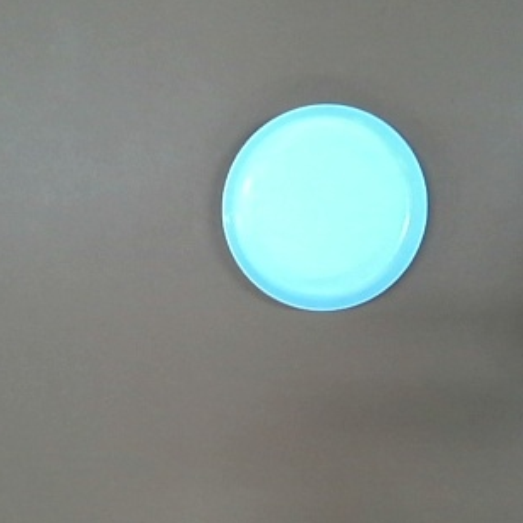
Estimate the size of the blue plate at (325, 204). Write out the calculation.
Physical size ≈ 18.5 cm
Edge pixels: (223, 208), (427, 208)
Size in pixels = 427 - 223 = 204 px
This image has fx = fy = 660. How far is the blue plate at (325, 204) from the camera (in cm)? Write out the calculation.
Distance = focal length × physical size / size in pixels = 660 × 18.5 / 204 = 59.9 cm
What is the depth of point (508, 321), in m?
0.620
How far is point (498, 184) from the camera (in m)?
0.602
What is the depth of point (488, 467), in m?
0.643
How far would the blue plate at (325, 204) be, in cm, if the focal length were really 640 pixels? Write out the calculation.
Distance = focal length × physical size / size in pixels = 640 × 18.5 / 204 = 58.0 cm
